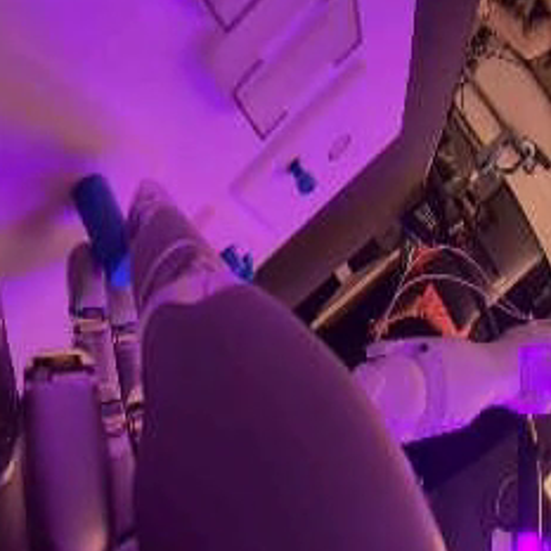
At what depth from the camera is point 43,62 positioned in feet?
0.25

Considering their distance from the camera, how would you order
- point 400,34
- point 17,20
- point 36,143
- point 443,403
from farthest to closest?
point 443,403, point 400,34, point 36,143, point 17,20

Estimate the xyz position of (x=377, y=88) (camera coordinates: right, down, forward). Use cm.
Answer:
(8.1, -11.6, 23.4)

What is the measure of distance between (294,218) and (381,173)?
16.3cm

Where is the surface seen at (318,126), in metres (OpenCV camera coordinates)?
(0.031, -0.082, 0.215)

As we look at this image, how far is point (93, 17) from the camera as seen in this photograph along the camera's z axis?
0.268 feet

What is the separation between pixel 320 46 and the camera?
143mm

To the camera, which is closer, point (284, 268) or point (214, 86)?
point (214, 86)

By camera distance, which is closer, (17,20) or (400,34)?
(17,20)

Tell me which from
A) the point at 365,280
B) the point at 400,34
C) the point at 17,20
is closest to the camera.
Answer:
the point at 17,20

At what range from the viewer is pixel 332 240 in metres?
0.51

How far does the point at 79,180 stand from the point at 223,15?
3.21 inches

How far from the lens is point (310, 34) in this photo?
0.14 meters

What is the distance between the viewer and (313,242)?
45.1 cm

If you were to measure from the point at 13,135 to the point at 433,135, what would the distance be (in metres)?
0.50

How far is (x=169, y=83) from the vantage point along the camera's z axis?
0.12m

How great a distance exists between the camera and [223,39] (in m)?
0.12

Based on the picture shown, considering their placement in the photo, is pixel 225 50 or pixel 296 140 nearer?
pixel 225 50

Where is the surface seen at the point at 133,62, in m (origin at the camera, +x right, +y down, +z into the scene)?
(-0.049, -0.066, 0.104)

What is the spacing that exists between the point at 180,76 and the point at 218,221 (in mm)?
110

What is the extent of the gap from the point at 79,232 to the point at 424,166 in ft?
1.86

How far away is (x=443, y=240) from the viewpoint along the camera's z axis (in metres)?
0.69
